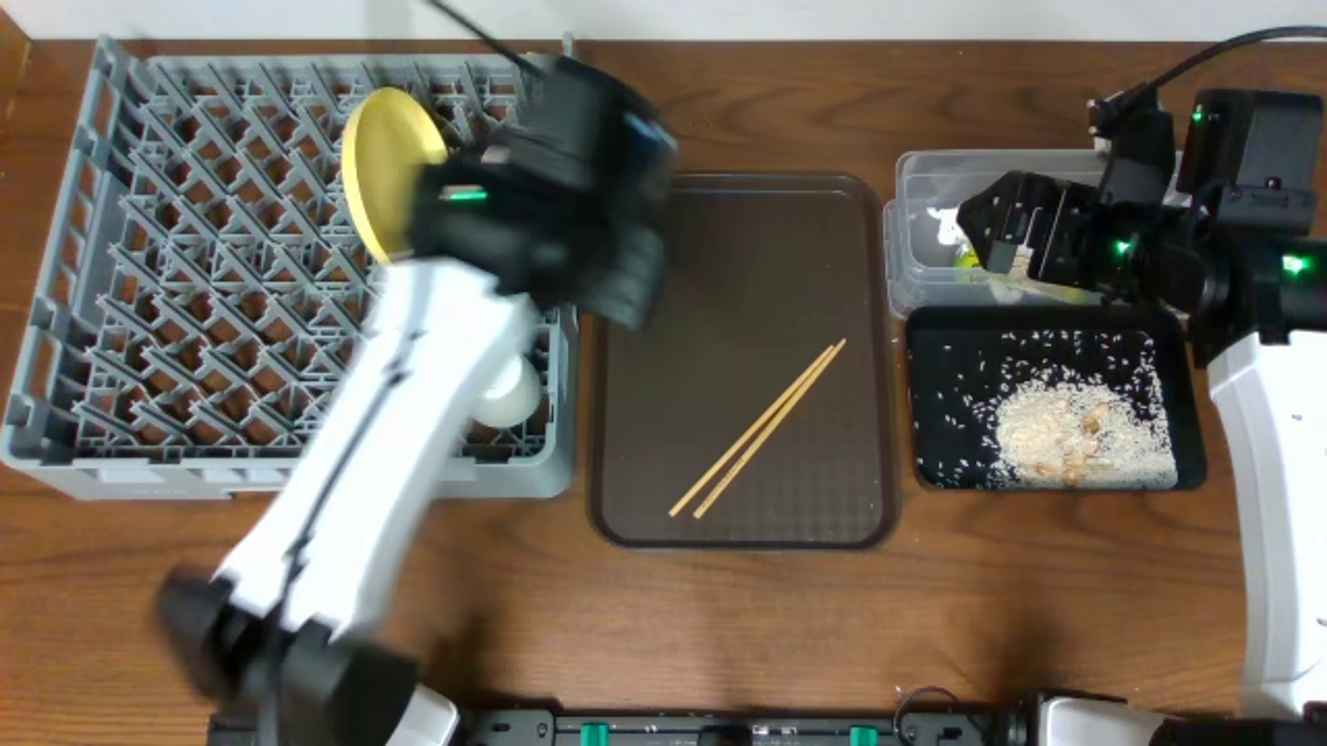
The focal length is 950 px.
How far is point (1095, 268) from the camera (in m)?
0.609
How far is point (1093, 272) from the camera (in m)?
0.613
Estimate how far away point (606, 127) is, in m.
0.520
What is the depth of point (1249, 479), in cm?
45.9
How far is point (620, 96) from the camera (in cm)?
52.1
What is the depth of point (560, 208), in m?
0.455
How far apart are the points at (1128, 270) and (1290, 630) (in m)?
0.246
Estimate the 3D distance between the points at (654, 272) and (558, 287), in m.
0.155
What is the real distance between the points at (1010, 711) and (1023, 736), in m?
0.019
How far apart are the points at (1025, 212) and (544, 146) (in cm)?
32.5
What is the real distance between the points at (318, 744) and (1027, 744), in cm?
51.3
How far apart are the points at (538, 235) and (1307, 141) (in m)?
0.404
